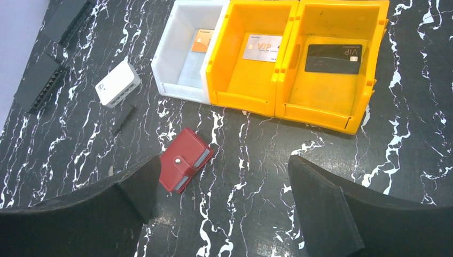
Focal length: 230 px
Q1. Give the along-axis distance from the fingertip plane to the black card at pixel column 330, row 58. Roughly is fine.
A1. 0.26 m

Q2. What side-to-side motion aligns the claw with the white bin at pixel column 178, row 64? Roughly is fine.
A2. left 0.10 m

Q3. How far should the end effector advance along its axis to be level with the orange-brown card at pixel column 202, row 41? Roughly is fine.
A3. 0.39 m

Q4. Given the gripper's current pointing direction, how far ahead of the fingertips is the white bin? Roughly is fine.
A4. 0.34 m

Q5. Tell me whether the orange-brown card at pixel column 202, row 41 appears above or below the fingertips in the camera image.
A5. above

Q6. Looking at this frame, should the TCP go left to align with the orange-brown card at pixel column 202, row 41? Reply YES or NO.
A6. YES

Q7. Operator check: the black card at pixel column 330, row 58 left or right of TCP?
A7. right

